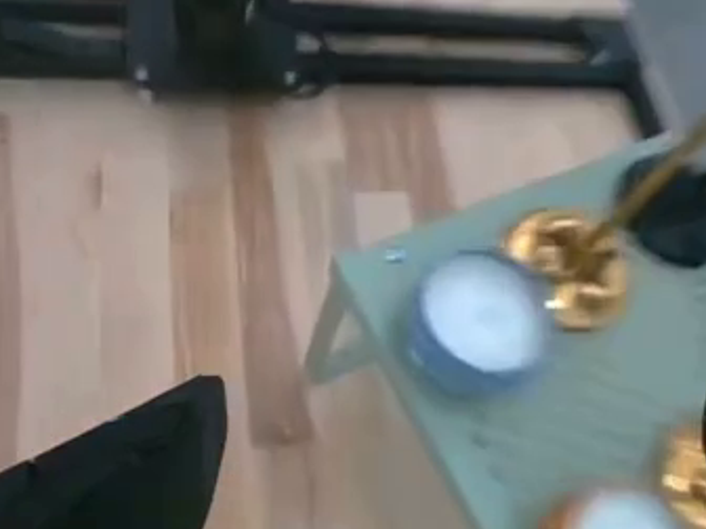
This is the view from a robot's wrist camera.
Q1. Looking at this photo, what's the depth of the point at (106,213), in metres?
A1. approx. 0.479 m

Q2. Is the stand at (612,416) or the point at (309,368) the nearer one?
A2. the stand at (612,416)

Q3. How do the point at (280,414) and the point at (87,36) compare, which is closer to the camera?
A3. the point at (280,414)

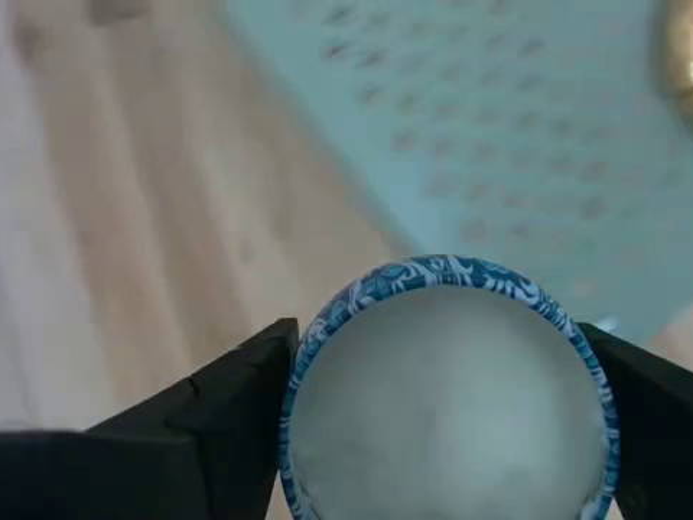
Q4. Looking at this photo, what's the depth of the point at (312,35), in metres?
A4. approx. 0.136 m

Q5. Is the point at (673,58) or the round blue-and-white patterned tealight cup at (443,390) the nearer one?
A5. the round blue-and-white patterned tealight cup at (443,390)

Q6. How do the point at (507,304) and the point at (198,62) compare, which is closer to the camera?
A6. the point at (507,304)

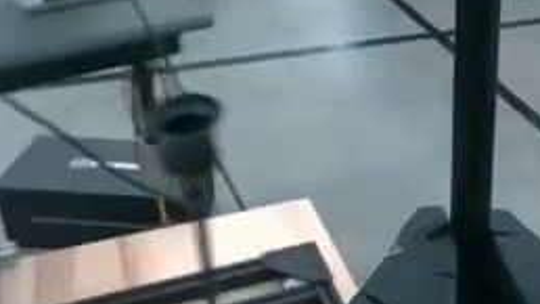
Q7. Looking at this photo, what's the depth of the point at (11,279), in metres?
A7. approx. 0.775 m

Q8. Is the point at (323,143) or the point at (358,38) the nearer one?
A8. the point at (323,143)

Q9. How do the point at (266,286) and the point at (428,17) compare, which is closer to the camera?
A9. the point at (266,286)

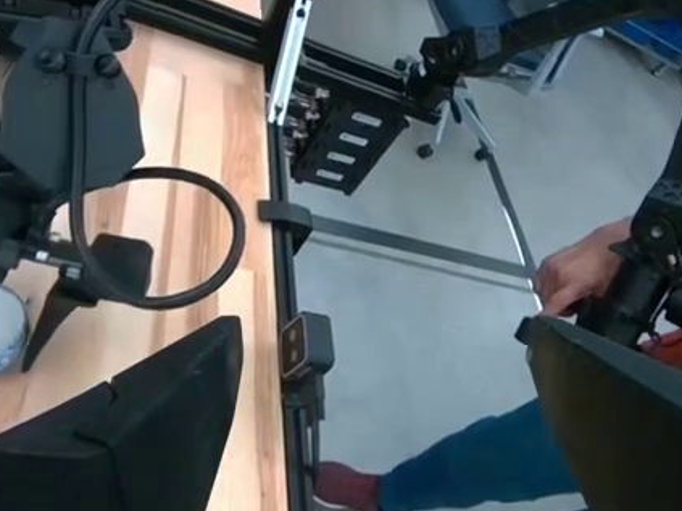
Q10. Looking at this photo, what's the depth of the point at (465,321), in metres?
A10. approx. 2.060 m

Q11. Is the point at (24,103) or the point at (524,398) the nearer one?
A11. the point at (24,103)

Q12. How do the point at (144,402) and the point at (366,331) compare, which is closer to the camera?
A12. the point at (144,402)

